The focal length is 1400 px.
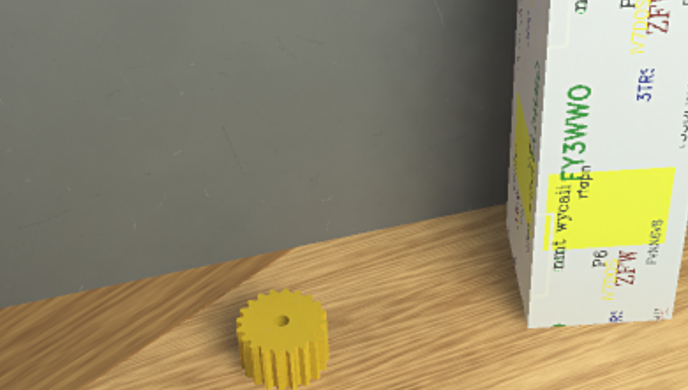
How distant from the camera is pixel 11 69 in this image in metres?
0.567

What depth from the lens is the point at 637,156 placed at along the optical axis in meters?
0.563

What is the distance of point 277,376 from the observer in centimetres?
59.9

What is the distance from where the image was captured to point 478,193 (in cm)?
67.9

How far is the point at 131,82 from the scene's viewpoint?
0.585 m

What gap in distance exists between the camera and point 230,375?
0.613m

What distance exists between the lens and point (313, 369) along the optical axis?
0.606 meters

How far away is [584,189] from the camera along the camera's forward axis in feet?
1.881

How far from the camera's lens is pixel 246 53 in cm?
59.1
